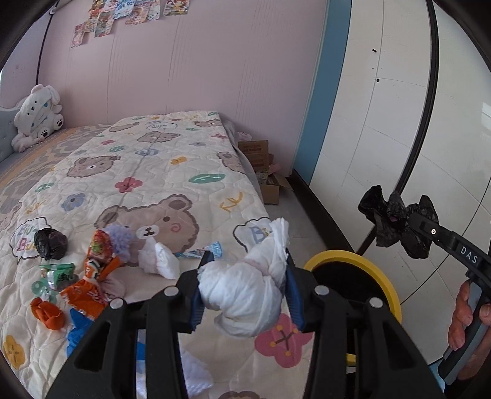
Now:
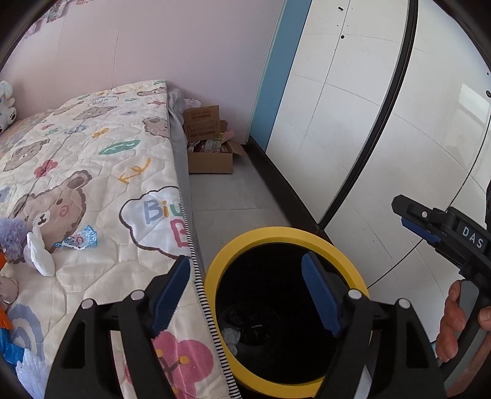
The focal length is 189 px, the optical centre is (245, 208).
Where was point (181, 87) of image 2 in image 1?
[233, 120]
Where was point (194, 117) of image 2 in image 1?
[245, 150]
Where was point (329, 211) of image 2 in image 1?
[366, 242]
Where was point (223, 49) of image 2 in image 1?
[271, 86]
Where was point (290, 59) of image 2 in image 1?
[332, 99]
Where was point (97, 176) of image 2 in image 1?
[197, 202]
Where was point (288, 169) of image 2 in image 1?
[330, 203]
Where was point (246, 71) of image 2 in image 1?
[292, 108]
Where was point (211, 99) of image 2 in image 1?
[261, 134]
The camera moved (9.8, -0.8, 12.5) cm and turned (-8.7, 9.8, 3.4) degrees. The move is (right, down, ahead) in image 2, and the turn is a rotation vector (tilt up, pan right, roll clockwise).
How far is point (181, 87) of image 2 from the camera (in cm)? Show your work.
Same point in image 1: (233, 120)
Lens distortion: too large to triangulate
Depth ≈ 118.6 cm
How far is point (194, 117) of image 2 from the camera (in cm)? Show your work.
Same point in image 1: (245, 150)
Lens distortion: too large to triangulate
Depth ≈ 117.0 cm
